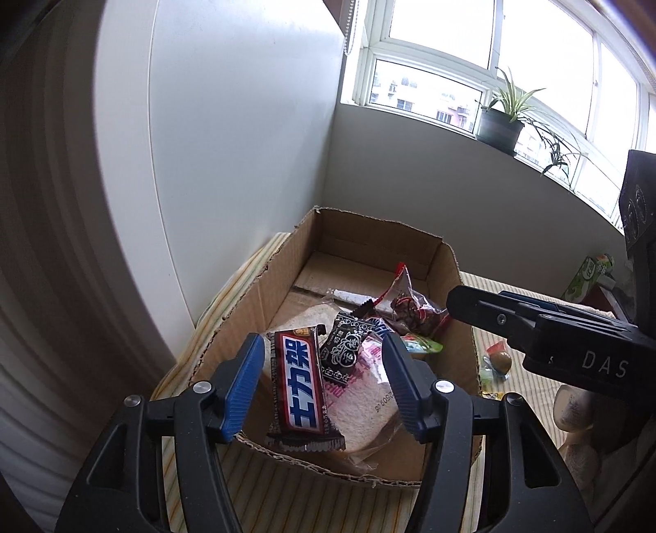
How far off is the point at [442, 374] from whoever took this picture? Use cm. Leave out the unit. 17.6
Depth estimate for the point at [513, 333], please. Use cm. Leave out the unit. 8.0
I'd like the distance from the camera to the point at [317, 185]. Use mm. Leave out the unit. 619
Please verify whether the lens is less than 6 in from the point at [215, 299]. No.
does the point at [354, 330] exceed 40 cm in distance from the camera No.
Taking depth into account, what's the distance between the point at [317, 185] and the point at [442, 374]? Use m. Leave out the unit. 0.548
